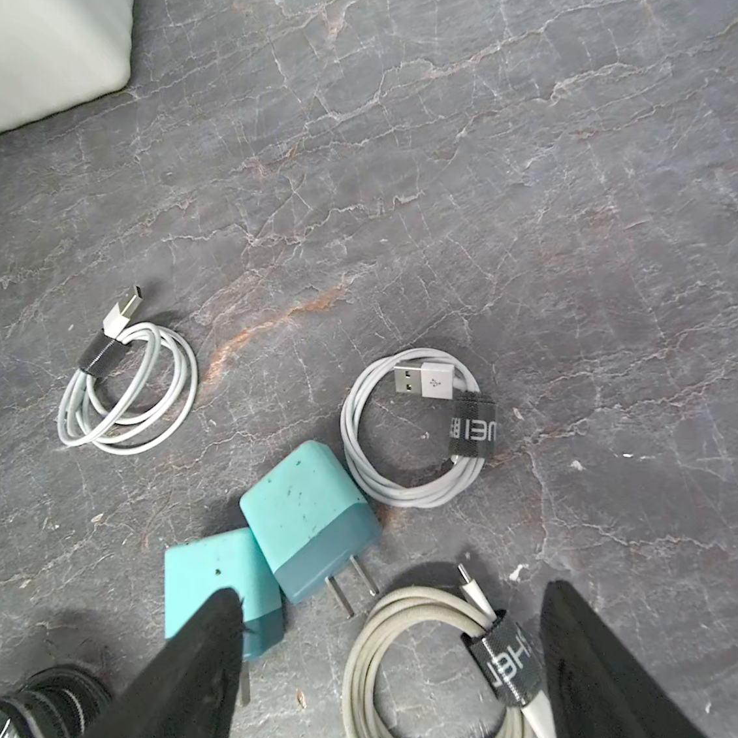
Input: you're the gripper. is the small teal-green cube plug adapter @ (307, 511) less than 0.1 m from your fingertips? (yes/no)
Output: Yes
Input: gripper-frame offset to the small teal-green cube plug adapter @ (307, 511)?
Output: 0.032 m left / 0.034 m down / 0.069 m forward
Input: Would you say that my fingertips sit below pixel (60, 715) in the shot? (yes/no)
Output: No
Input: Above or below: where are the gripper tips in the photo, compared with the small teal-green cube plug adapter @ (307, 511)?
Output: Below
